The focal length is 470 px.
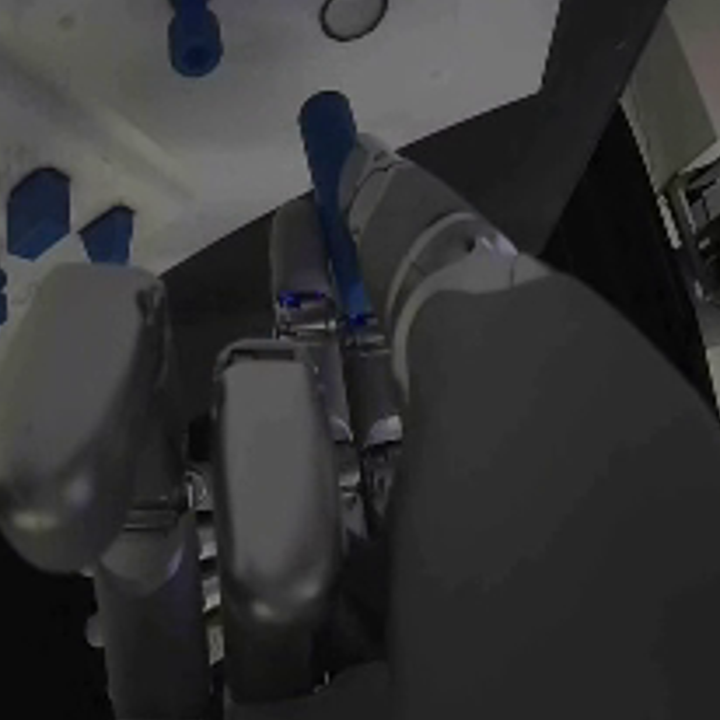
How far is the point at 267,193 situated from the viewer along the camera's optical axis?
22.9cm

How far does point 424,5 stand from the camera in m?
0.14

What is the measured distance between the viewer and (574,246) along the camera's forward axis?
125.8cm

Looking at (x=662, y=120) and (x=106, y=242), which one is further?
(x=662, y=120)

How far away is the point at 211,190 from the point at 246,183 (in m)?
0.02

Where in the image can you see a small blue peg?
(333,173)

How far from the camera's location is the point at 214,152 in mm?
180

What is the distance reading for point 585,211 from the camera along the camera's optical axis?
49.11 inches

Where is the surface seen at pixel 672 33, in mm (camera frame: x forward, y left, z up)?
(1056, -884, 801)

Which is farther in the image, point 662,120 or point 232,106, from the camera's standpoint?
point 662,120

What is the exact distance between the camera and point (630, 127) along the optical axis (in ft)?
3.97

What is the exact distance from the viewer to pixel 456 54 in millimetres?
176

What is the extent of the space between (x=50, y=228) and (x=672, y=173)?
163.1 cm

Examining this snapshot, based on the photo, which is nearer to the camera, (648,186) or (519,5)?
(519,5)

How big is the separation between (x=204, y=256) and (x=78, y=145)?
125 mm

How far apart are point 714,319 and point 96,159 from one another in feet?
5.82

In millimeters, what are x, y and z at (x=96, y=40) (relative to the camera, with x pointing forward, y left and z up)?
(110, 75, 68)

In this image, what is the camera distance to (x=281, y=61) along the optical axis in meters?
0.15
